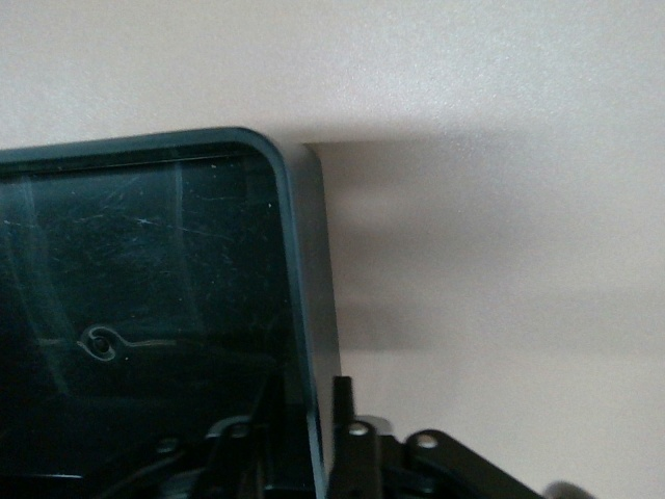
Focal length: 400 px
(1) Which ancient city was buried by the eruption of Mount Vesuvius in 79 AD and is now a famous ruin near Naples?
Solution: The city was Pompeii.
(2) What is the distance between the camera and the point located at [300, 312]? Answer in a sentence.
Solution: From where the picture was taken, the point located at [300, 312] is about 12.6 cm away.
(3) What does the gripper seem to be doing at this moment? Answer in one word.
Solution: Grasping
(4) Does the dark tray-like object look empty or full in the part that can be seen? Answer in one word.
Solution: Empty
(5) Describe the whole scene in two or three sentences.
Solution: A dark, tray-like object with rounded corners and a scratched, shiny inside sits on a pale, plain surface. Black gripper fingers with metal screws reach in from the bottom, one on each side of its right edge. A soft shadow falls on the surface to the right.
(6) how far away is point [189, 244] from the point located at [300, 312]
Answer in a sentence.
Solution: The Euclidean distance from the point located at [300, 312] to point [189, 244] measures 10.9 cm.
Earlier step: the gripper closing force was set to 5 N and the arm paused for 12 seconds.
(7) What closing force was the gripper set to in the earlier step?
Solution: The gripper closing force was set to 5 N.
